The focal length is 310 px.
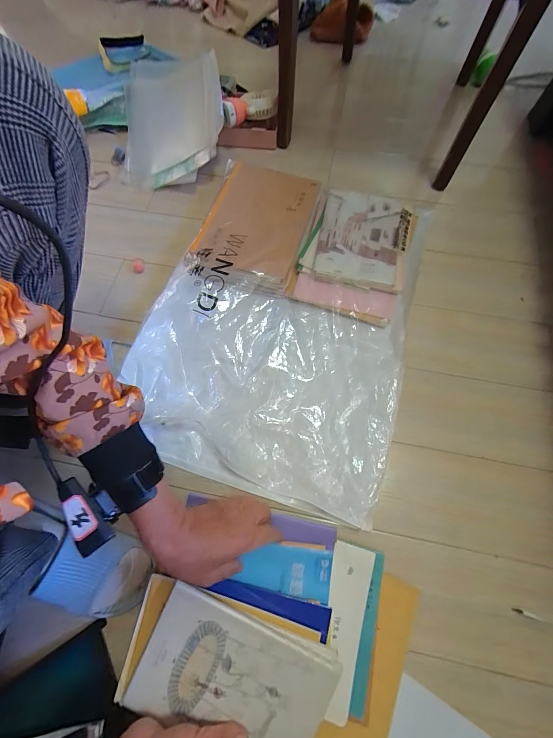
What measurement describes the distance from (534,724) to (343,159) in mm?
990

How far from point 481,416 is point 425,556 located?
23.1 cm

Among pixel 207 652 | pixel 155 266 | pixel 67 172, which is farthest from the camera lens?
pixel 155 266

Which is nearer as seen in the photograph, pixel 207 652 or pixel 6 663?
pixel 207 652

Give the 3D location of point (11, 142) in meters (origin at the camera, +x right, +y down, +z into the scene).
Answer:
(-0.178, -0.152, 0.207)

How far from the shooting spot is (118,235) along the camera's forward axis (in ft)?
2.117

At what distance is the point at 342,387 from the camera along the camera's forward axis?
50.3 cm

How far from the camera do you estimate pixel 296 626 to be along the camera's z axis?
14.02 inches

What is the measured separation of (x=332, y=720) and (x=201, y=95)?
1.135 m

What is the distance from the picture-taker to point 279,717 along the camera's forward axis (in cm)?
33.4

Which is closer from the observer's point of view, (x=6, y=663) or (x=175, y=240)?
(x=6, y=663)

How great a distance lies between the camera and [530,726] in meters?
0.364

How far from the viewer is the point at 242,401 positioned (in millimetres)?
493

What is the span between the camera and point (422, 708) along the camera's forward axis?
371 mm

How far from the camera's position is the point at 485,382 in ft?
1.698

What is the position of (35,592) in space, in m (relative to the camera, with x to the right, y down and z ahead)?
(-0.297, 0.274, 0.378)

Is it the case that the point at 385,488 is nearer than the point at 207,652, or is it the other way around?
the point at 207,652

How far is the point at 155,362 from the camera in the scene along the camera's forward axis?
1.552 feet

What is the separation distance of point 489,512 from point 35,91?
26.06 inches

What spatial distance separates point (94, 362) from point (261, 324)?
0.279m

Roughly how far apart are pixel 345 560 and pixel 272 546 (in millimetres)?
103

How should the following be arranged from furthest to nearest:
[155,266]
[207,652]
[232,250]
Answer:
1. [155,266]
2. [232,250]
3. [207,652]

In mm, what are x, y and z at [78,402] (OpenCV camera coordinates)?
(-173, 29, 268)
